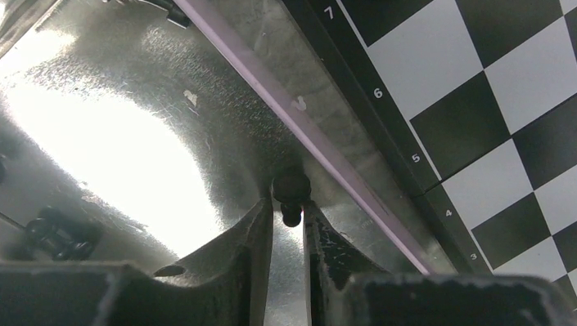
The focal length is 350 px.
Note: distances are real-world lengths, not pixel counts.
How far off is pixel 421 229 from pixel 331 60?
91mm

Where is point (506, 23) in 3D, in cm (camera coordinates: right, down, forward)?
(7.4, -4.8, 11.7)

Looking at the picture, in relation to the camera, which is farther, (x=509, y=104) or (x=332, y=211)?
(x=332, y=211)

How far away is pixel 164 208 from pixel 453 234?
4.98 inches

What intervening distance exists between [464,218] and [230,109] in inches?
4.32

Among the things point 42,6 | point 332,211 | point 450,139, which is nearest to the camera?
point 42,6

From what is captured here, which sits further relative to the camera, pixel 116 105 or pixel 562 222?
pixel 562 222

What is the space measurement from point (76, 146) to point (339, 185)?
10.3cm

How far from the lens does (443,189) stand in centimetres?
14.3

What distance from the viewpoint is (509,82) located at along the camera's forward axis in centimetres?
12.6

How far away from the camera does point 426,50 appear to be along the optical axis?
0.118 metres

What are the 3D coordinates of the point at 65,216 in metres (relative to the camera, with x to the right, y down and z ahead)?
(-0.090, 0.022, 0.145)

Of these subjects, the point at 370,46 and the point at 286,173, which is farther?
the point at 286,173

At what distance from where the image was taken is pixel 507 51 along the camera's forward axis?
4.77 inches

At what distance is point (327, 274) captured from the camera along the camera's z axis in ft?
0.235

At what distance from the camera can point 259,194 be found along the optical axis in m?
0.150

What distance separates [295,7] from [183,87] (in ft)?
0.158

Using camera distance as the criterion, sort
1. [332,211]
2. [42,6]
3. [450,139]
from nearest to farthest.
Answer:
[42,6], [450,139], [332,211]

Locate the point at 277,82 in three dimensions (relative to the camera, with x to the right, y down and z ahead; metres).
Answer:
(-0.004, -0.030, 0.131)

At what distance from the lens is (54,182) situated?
0.138 meters

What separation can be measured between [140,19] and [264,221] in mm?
78

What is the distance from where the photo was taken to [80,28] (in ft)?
0.377

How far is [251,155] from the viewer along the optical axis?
5.58 inches
